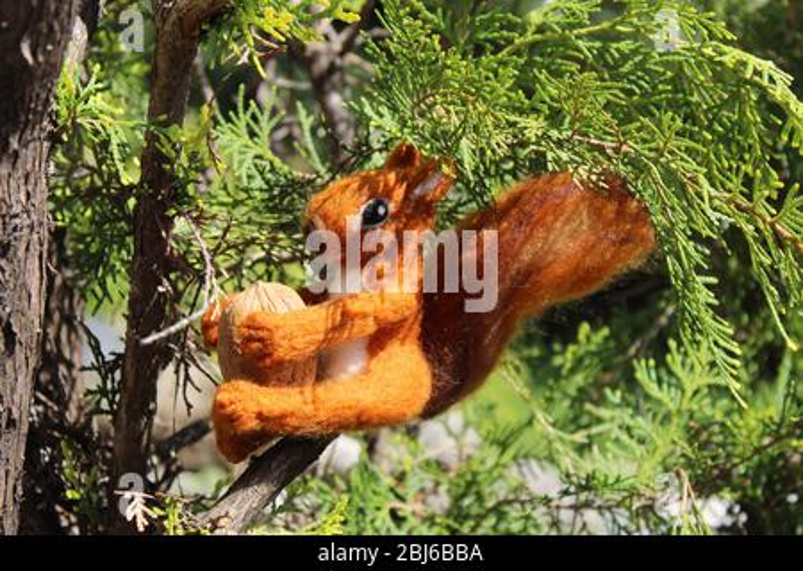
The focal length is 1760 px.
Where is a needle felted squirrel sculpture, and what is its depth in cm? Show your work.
Pixel: (418, 323)
Endpoints: (215, 416), (629, 195)
Apparent size = √((629 − 215)² + (416 − 195)²) = 469 px
True size ≈ 17.0 cm
Depth = focal length × true size / apparent size = 1760 × 17.0 / 469 = 63.8 cm
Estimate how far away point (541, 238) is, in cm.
64.9
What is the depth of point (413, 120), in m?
0.639
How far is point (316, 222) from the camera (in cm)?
64.0
